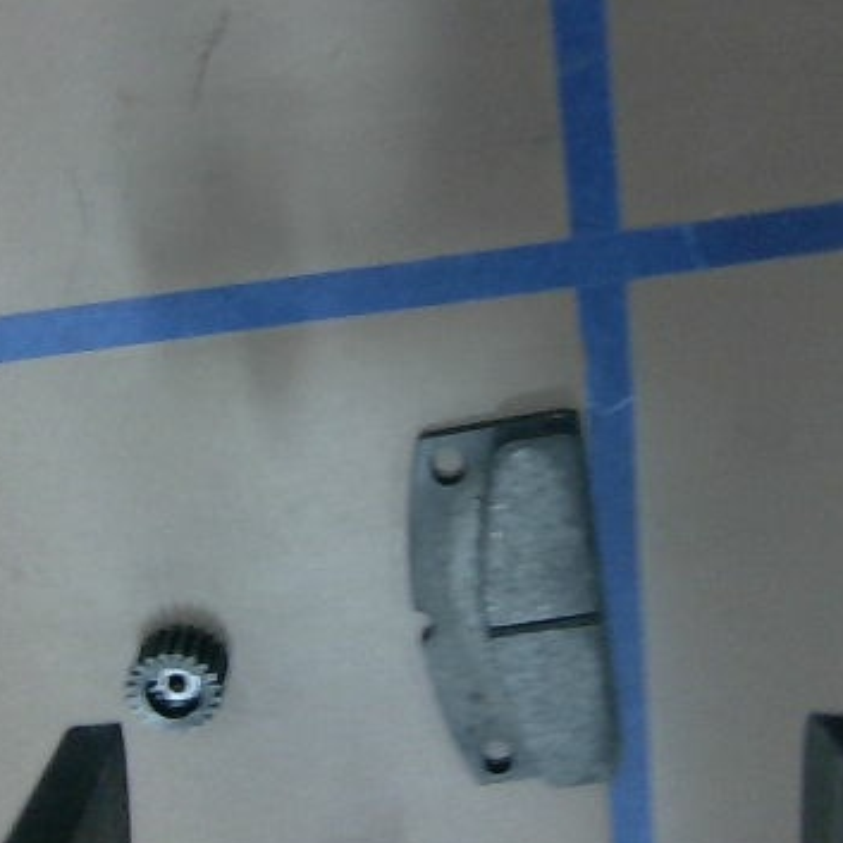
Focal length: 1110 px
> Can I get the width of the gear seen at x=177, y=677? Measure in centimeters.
2.1 centimetres
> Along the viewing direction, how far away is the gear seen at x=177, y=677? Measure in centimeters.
24.9 centimetres
